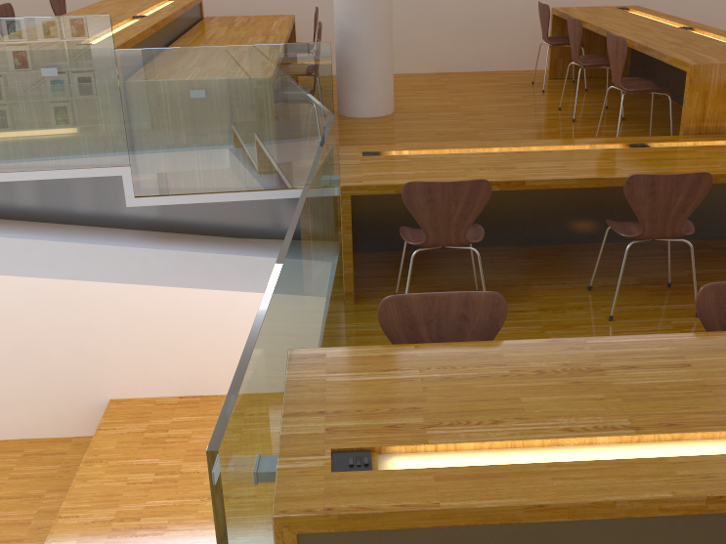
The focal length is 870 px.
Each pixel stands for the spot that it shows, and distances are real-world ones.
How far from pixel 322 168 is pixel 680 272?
1974 millimetres

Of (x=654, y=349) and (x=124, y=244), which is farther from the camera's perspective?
(x=124, y=244)

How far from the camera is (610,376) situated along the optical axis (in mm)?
2282

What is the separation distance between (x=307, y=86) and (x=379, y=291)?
1.15 metres

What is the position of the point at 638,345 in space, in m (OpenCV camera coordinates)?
(0.78, 0.21, 2.44)

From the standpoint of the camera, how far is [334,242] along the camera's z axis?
15.0ft

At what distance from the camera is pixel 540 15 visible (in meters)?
7.18

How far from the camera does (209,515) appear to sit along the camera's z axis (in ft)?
24.6

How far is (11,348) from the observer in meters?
9.13

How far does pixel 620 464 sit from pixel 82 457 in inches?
324

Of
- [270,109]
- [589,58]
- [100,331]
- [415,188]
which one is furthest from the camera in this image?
[100,331]

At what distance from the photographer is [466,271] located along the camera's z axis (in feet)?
15.1

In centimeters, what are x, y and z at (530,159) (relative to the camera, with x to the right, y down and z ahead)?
(84, -56, 434)

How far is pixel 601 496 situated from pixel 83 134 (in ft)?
11.7

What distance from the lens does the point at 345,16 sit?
6203mm

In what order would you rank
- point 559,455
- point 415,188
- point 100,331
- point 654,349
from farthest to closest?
point 100,331 → point 415,188 → point 654,349 → point 559,455

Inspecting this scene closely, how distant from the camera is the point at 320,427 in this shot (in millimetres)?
2091

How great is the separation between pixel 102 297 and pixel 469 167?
5751 mm

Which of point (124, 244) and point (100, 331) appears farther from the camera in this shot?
point (100, 331)

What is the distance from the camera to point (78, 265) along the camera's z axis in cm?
476

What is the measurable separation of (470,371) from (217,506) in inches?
32.2

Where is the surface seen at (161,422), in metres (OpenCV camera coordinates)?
(-2.07, 1.55, 8.93)

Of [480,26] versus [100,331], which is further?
[100,331]
